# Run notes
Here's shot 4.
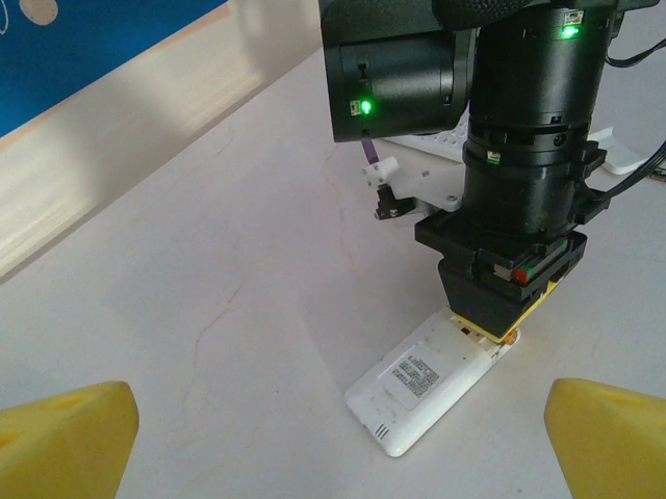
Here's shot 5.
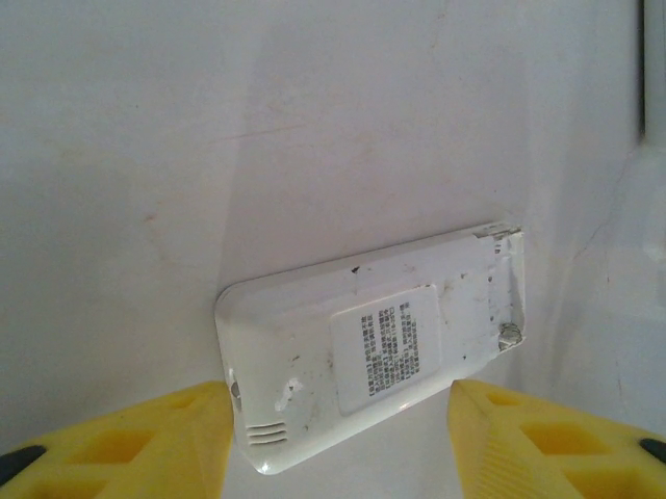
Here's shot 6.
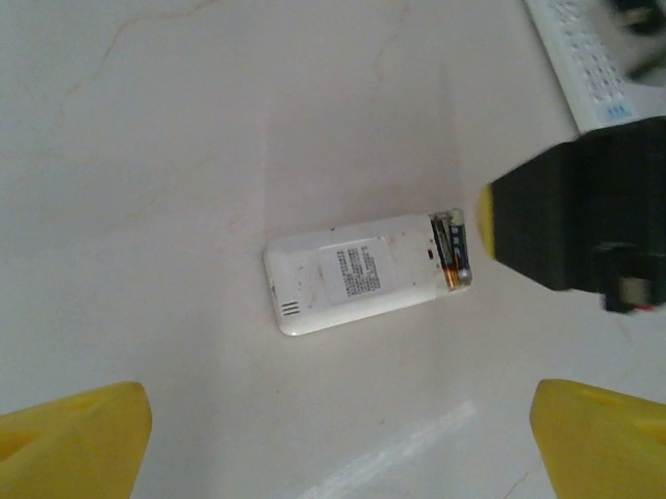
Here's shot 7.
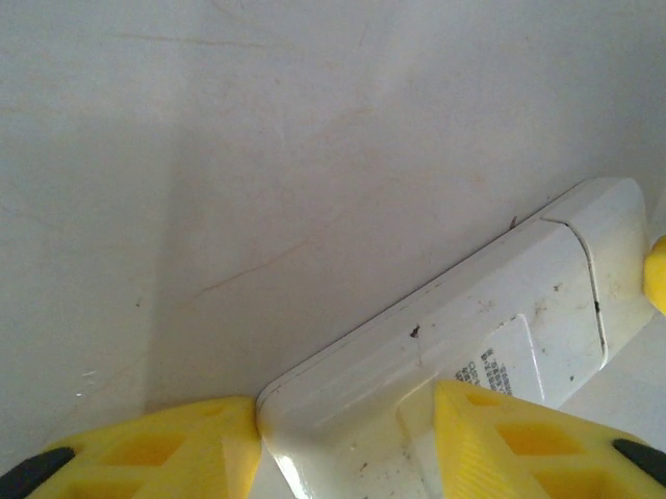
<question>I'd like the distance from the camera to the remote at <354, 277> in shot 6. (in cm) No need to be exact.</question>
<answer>22 cm</answer>
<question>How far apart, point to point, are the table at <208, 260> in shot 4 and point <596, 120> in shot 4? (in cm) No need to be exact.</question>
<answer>43 cm</answer>
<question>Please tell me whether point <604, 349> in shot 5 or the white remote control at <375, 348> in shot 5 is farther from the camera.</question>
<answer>Point <604, 349> in shot 5</answer>
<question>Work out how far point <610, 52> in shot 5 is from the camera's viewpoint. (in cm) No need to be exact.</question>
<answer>22 cm</answer>
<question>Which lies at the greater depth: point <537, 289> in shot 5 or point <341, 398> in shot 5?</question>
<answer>Point <537, 289> in shot 5</answer>
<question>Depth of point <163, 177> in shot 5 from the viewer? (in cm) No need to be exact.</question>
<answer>10 cm</answer>
